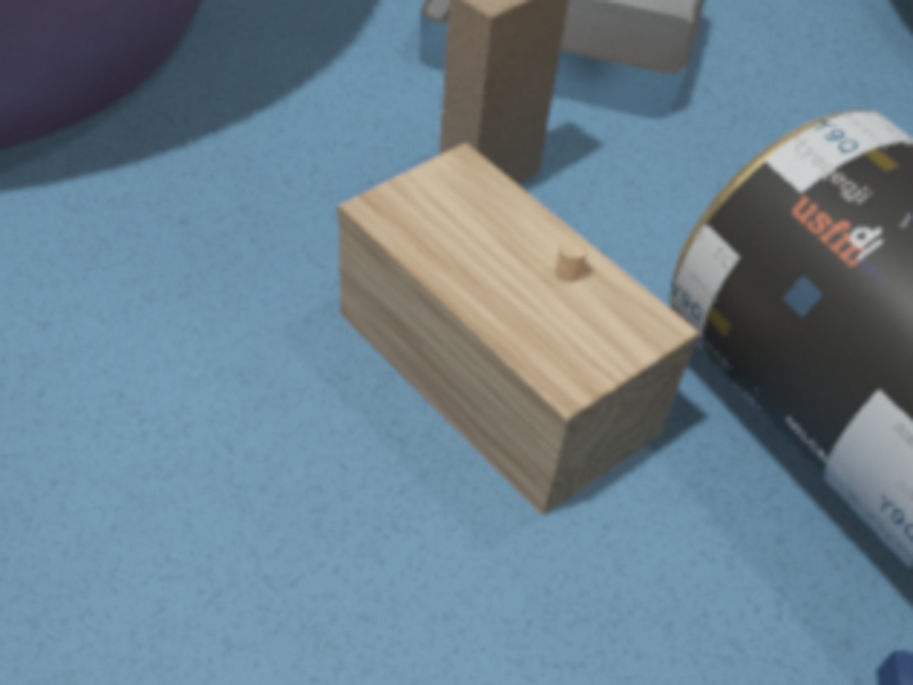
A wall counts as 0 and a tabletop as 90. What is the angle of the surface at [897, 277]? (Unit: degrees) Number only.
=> 58
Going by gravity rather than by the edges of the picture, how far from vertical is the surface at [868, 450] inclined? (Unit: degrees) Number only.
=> 7
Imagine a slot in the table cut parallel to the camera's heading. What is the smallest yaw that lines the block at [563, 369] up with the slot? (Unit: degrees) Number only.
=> 45
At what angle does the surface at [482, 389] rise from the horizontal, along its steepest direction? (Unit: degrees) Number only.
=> 90
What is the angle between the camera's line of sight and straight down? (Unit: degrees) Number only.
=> 42
